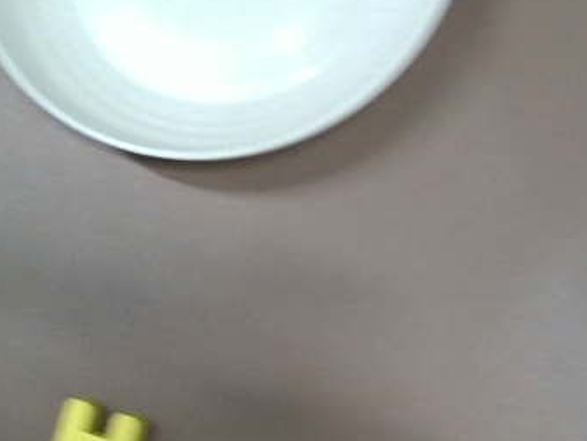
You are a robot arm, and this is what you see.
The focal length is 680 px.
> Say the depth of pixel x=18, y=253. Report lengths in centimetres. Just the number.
29.5
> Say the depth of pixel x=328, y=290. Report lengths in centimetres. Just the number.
26.8
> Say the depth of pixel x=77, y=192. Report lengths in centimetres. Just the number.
29.5
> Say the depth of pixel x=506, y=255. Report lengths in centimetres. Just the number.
25.7
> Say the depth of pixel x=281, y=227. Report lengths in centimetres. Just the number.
27.6
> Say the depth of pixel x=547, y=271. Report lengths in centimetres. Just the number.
25.3
